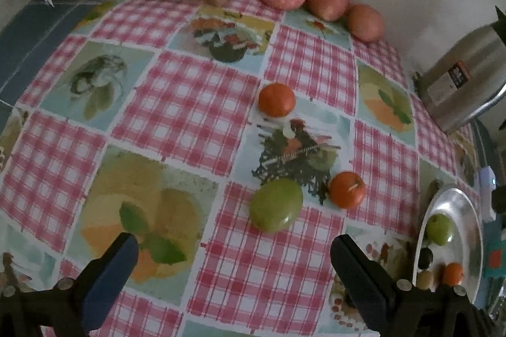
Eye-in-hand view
the green fruit located at (276, 205) measured width:
0.049m
